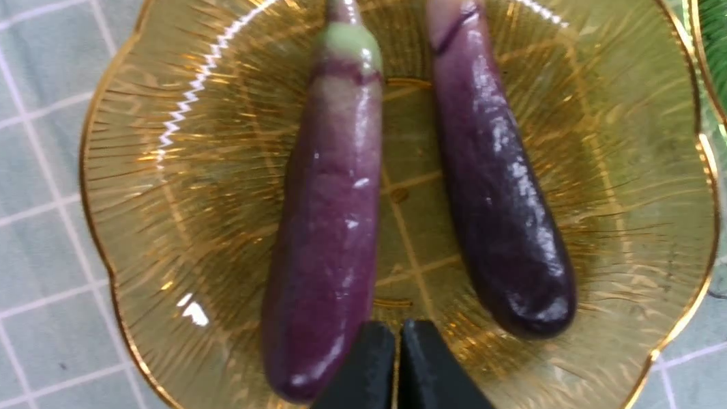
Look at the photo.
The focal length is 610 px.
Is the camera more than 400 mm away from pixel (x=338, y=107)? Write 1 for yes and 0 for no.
0
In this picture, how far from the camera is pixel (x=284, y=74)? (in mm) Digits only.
266
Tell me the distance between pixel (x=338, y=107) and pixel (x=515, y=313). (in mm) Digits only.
109
